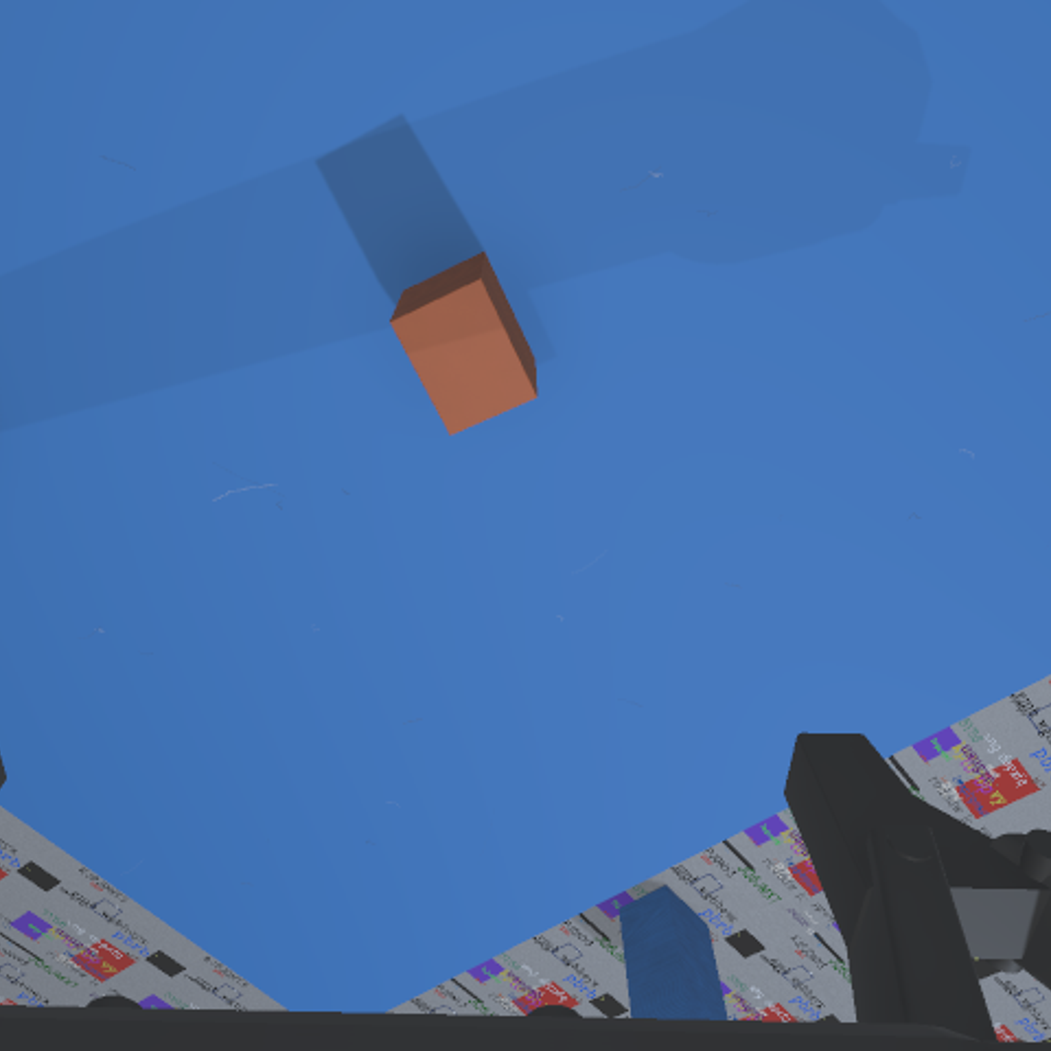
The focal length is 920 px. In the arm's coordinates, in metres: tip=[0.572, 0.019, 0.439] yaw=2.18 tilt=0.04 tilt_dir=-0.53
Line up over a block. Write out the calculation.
Block: at (465, 344)
Where the gripper would land: (481, 241)
Offset right in the picture ~ -0.004 m
Offset up in the picture ~ -0.032 m
Picture right, in the arm's axes = (cos(yaw), sin(yaw)) = (cos(2.18), sin(2.18)) = (-0.572, 0.820)
Picture up, in the arm's axes = (-sin(yaw), cos(yaw)) = (-0.820, -0.572)
Move = offset right * picture right + offset up * picture up = -0.004 * (-0.572, 0.820) + (-0.032) * (-0.820, -0.572) = (0.029, 0.015) m
Target = tip + move = (0.572, 0.019) + (0.029, 0.015) = (0.601, 0.034) m
Distance to move = sqrt(0.029**2 + 0.015**2) = 0.033 m
Lined up before the move (within 0.02 m)? 0.033 >= 0.02, so no
